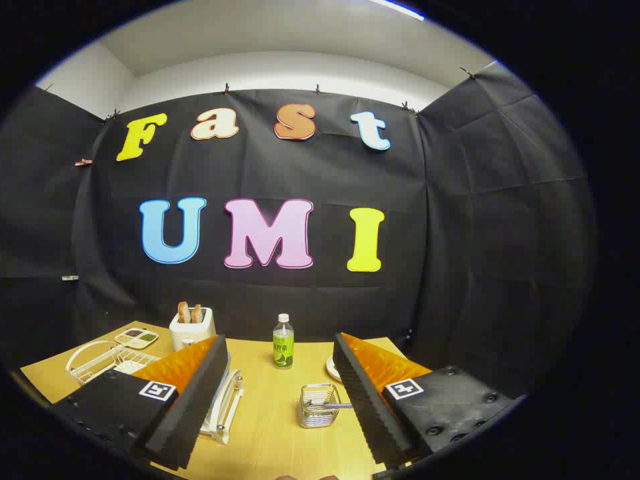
Question: From the camera, how far is the spot at pixel (320, 350)? Roughly is fine.
Answer: about 68 cm

Question: Any idea how far the spot at pixel (265, 281) is from the basket near (317, 407)? Roughly is fine.
Answer: about 56 cm

Question: please estimate depth for the basket near (317, 407)
Roughly is fine.
Answer: about 36 cm

Question: Compute the depth of the spot at pixel (349, 272) in camera coordinates. Roughly is fine.
Answer: about 88 cm

Question: Depth of the spot at pixel (408, 238) minus depth of the spot at pixel (187, 261)? Roughly is fine.
Answer: about 22 cm

Question: How far into the scene is the spot at pixel (265, 281), counting from the camera? Roughly is fine.
Answer: about 80 cm

Question: Is the separation between the spot at pixel (191, 326) and the camera under 89 cm? Return a boolean.
Answer: true

